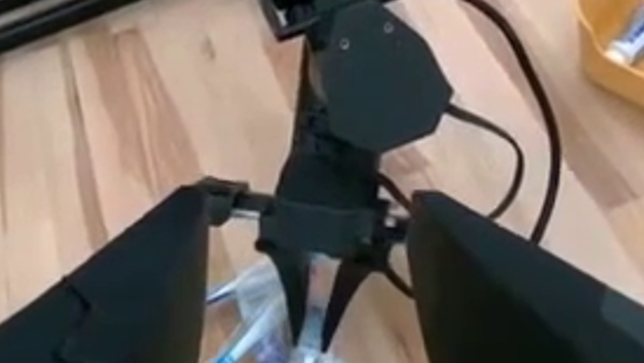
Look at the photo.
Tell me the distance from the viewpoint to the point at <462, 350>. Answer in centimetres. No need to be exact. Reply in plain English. Looks like 9 cm.
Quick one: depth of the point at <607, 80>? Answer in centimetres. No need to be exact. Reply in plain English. That's 60 cm.
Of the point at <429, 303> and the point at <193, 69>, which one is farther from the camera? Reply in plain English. The point at <193, 69>, by depth.
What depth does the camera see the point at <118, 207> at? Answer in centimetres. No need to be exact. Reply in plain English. Estimated at 63 cm.
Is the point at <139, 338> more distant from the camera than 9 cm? nope
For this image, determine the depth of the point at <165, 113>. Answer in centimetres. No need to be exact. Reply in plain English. The point at <165, 113> sits about 67 cm away.
